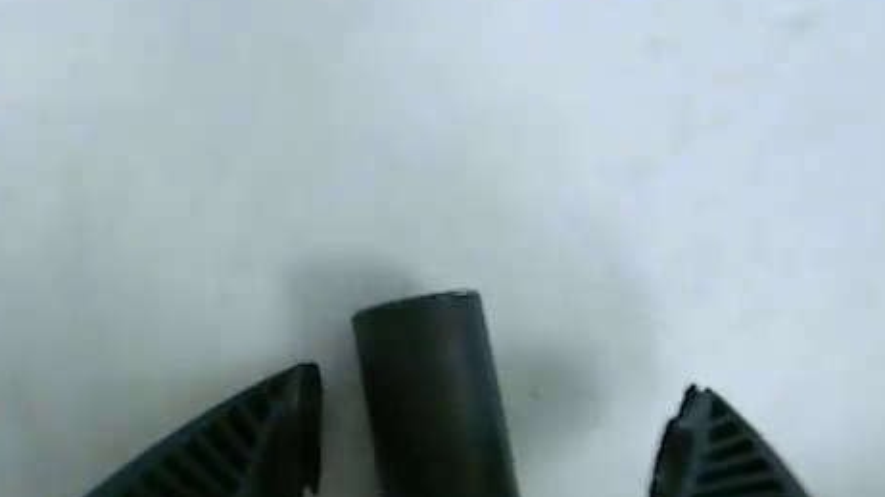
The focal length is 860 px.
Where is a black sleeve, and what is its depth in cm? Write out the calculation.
Location: (440, 430)
Endpoints: (373, 446), (505, 421)
Size in pixels = sqrt((505 - 373)^2 + (446 - 421)^2) = 134 px
True size: about 2.2 cm
Distance from the camera = focal length * true size / size in pixels = 860 * 2.2 / 134 = 14.1 cm
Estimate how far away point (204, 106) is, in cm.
15.4
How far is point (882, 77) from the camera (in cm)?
18.4
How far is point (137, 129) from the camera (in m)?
0.152
